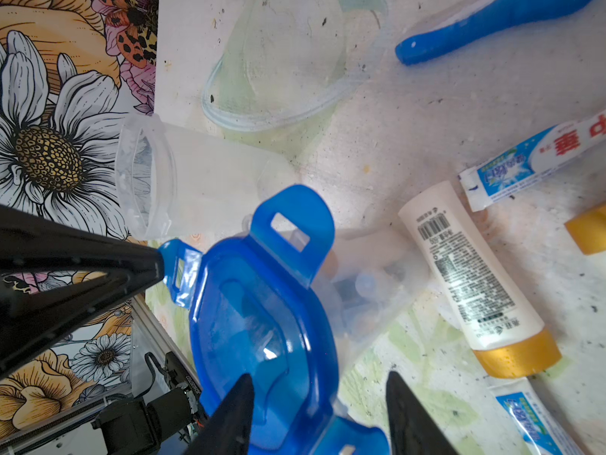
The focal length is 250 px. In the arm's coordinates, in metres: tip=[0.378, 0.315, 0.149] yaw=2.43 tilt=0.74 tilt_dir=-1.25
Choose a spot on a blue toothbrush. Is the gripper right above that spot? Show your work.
Blue toothbrush: pixel (465, 22)
Where the gripper would land: (320, 383)
Offset right in the image ≈ 0.018 m
Offset up in the image ≈ 0.170 m
Image right, in the arm's axes = (cos(yaw), sin(yaw)) = (cos(2.43), sin(2.43)) = (-0.757, 0.653)
Image up, in the arm's axes = (-sin(yaw), cos(yaw)) = (-0.653, -0.757)
Move = offset right × image right + offset up × image up = 0.018 × (-0.757, 0.653) + 0.170 × (-0.653, -0.757) = (-0.125, -0.117) m
New position = tip + move = (0.378, 0.315) + (-0.125, -0.117) = (0.253, 0.198) m
Length of the move = √((-0.125)² + (-0.117)²) = 0.171 m
Lined up (within 0.02 m)? 0.171 ≥ 0.02, so no
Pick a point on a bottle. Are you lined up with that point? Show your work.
Bottle: pixel (511, 340)
Where the gripper would land: (320, 383)
Offset right in the image ≈ 0.055 m
Offset up in the image ≈ -0.012 m (measured parallel to the ground, though from here the point appears above the landing spot)
Image right, in the arm's axes = (cos(yaw), sin(yaw)) = (cos(2.43), sin(2.43)) = (-0.757, 0.653)
Image up, in the arm's axes = (-sin(yaw), cos(yaw)) = (-0.653, -0.757)
Move = offset right × image right + offset up × image up = 0.055 × (-0.757, 0.653) + (-0.012) × (-0.653, -0.757) = (-0.034, 0.045) m
New position = tip + move = (0.378, 0.315) + (-0.034, 0.045) = (0.344, 0.360) m
Length of the move = √((-0.034)² + 0.045²) = 0.056 m
Lined up (within 0.02 m)? 0.056 ≥ 0.02, so no
